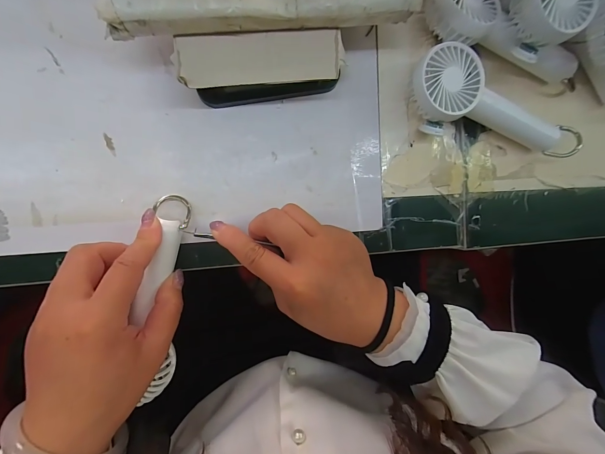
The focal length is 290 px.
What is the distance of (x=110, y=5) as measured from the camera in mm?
179

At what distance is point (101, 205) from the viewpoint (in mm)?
236

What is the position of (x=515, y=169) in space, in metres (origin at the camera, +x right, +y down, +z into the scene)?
(0.202, -0.055, 0.274)

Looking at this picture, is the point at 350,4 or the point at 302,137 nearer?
the point at 350,4

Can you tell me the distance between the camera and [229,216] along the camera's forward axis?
24.7 cm

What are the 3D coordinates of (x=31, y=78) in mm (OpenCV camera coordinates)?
(-207, -114, 225)

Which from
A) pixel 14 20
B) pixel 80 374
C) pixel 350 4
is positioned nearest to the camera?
pixel 80 374

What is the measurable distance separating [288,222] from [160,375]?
162mm

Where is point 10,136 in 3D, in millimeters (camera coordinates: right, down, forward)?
(-223, -69, 226)

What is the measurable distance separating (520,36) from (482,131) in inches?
2.94

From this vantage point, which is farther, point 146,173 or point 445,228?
point 445,228

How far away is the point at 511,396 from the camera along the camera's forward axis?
228mm

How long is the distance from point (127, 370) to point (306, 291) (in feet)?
0.397

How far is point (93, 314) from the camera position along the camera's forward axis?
17.5 cm

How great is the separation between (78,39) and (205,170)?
0.446 ft

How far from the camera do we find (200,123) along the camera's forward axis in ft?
0.798

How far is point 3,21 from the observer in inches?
8.63

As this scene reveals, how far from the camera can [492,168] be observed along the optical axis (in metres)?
0.271

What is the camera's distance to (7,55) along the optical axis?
22.1cm

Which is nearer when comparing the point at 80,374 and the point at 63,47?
the point at 80,374

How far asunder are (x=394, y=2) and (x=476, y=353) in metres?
0.269

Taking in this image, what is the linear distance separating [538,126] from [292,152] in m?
0.208

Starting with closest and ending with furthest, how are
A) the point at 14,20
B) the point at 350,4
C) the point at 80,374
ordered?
the point at 80,374 < the point at 350,4 < the point at 14,20
